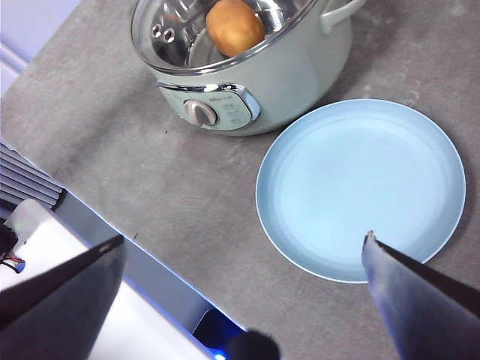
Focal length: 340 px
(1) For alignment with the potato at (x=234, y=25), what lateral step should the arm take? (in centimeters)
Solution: Maybe 1.2 cm to the left.
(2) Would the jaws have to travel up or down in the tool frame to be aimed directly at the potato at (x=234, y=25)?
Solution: It's up in the gripper's frame.
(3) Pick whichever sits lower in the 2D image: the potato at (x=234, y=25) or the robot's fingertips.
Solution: In the 2D image, the robot's fingertips appear lower than the potato at (x=234, y=25).
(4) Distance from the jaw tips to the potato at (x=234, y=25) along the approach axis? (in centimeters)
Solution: 31.0 cm along the approach axis.
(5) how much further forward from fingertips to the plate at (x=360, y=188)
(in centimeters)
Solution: Close to 21.3 cm.
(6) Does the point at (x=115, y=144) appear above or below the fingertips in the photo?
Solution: In the photo, the point at (x=115, y=144) is above the fingertips.
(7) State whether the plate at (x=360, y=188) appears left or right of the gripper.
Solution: The answer is right.
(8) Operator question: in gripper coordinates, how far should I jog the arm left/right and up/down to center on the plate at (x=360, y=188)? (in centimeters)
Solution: It's 12.1 cm to the right and 6.6 cm down in the gripper's frame.
